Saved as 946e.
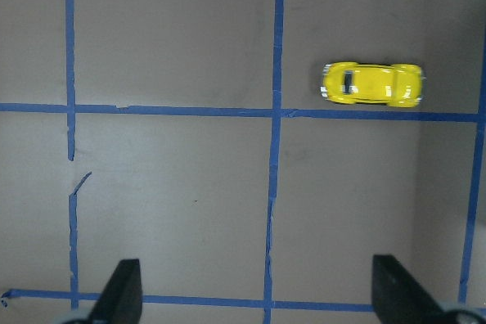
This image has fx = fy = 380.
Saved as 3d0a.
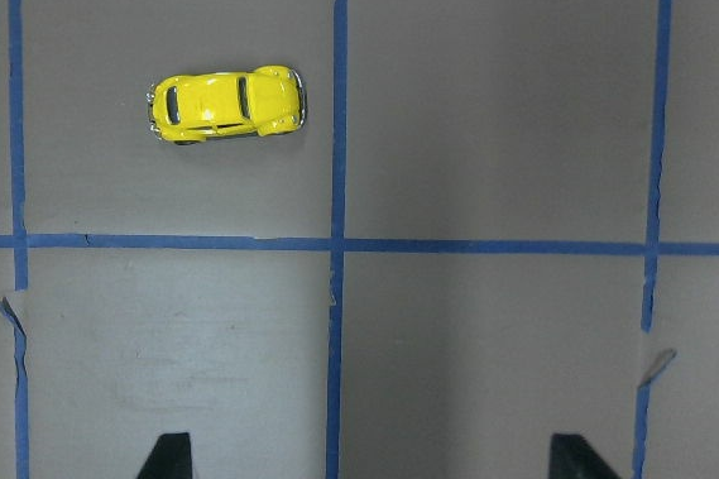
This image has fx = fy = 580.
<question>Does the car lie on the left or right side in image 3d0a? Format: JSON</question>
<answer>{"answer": "left"}</answer>
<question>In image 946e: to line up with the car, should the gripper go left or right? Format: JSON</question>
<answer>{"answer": "right"}</answer>
